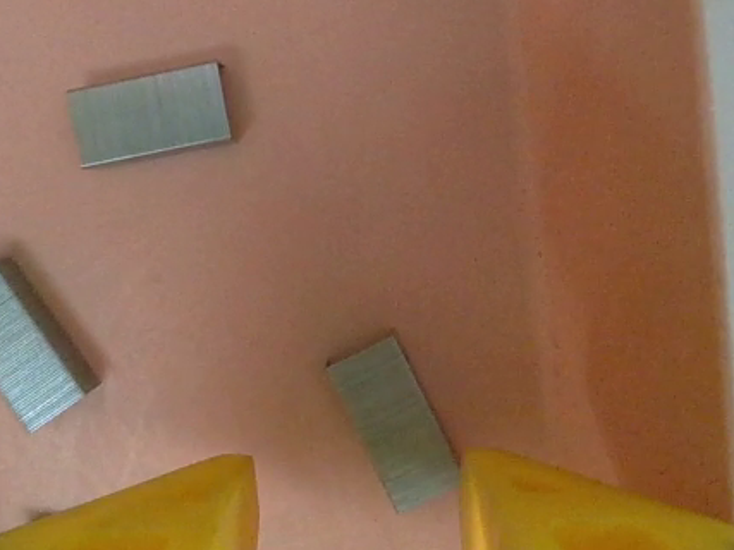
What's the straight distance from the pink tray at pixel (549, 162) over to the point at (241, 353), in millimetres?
That's roughly 58 mm.
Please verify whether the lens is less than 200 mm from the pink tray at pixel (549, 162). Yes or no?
yes
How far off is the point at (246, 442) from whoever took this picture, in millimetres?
Looks like 116 mm.
